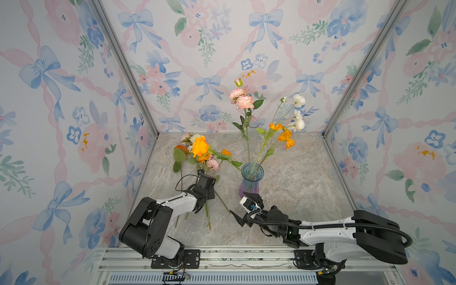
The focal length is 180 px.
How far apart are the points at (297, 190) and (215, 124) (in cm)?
66.4
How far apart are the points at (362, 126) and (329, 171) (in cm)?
29.1
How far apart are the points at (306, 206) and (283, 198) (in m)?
0.12
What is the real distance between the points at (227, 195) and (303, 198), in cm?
40.1
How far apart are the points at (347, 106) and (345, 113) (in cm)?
4.7
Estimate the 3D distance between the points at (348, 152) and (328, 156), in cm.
11.6
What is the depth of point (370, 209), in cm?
87.2
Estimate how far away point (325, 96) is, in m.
1.05
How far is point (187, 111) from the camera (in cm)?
113.5
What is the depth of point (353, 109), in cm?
99.2
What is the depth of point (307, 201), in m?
0.93
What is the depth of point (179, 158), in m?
1.04
